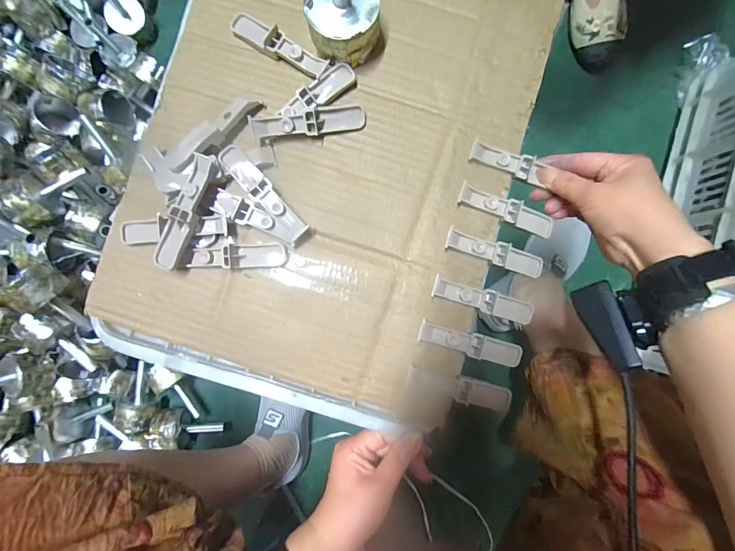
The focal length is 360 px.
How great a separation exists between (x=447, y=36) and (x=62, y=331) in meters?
0.601

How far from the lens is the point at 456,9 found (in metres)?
0.334

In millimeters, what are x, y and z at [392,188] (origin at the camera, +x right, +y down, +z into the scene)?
(23, -78, 323)

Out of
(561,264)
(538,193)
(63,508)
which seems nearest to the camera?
(63,508)

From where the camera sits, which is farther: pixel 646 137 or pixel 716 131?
pixel 646 137

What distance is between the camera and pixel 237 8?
0.333 m

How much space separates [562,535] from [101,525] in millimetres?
368

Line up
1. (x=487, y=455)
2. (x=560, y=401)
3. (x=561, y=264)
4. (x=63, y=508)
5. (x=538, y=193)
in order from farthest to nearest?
(x=487, y=455), (x=561, y=264), (x=560, y=401), (x=538, y=193), (x=63, y=508)

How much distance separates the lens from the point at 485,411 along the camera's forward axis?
0.622 meters

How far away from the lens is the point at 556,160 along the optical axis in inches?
13.01

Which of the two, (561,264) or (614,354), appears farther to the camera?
(561,264)

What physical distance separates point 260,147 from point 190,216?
0.087 m

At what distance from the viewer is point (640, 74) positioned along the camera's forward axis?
2.173 feet

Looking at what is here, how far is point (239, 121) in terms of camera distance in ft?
1.061

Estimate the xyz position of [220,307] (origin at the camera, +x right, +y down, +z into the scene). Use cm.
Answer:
(-13.4, 3.0, 32.3)

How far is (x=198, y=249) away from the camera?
1.024ft

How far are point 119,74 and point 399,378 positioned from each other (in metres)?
0.640

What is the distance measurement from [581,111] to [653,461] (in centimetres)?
58.4

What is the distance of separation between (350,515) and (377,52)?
16.04 inches

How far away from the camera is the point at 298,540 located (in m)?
0.291

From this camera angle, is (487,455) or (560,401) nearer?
(560,401)

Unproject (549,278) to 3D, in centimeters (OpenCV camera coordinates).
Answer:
(26.2, 0.4, 51.3)

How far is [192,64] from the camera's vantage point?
33.4 centimetres
